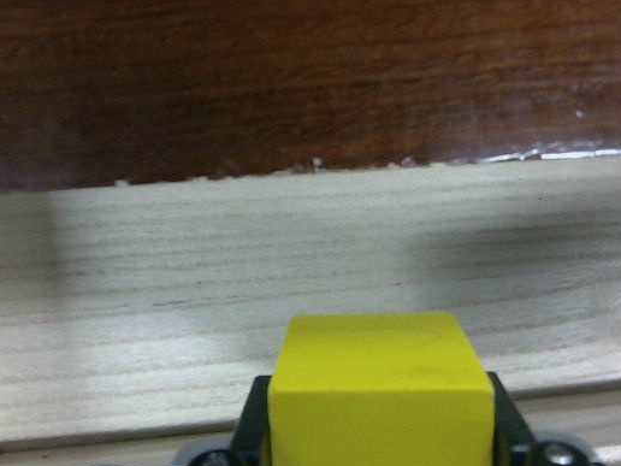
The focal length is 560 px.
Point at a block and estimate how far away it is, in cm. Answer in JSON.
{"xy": [380, 400], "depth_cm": 12.5}
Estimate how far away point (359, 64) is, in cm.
13.0
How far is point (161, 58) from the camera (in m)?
0.127
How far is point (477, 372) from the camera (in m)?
0.132
